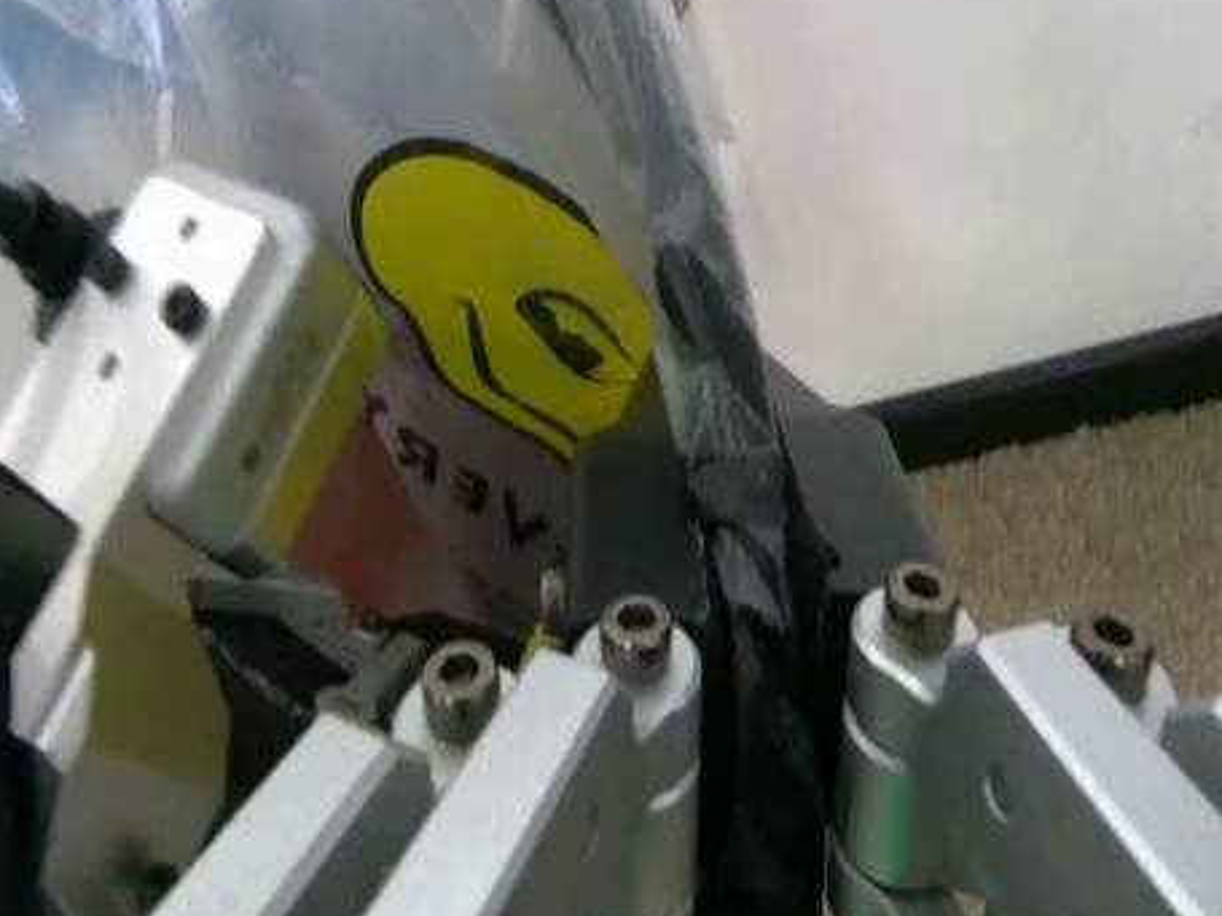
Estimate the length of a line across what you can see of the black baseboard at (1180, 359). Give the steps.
Actual size ≈ 4.4 cm
Edge pixels: (1173, 328), (1191, 404)
Apparent size = √((1191 - 1173)² + (404 - 328)²) = 78 px
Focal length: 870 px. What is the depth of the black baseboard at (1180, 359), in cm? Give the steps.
Distance = focal length · actual size / apparent size = 870 · 4.4 / 78 = 49.1 cm
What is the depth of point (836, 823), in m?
0.10
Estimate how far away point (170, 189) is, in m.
0.14
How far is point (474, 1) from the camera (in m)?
0.11
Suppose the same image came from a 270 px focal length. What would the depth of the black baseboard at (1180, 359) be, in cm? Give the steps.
Distance = focal length · actual size / apparent size = 270 · 4.4 / 78 = 15.2 cm
